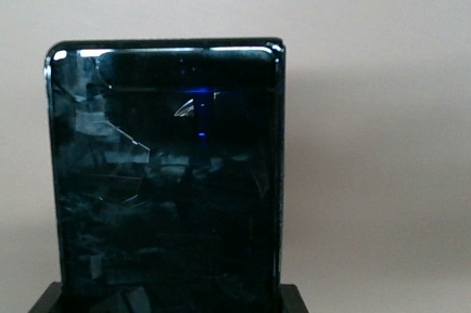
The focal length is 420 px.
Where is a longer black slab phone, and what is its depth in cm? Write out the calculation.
Position in the image: (166, 127)
Edge pixels: (58, 217), (280, 215)
Span in pixels = √((280 - 58)² + (217 - 215)²) = 222 px
Physical span ≈ 7.4 cm
Distance from the camera = focal length · physical span / span in pixels = 420 · 7.4 / 222 = 14.0 cm
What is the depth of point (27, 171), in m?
0.30
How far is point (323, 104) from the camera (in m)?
0.28
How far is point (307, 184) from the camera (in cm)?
30.0
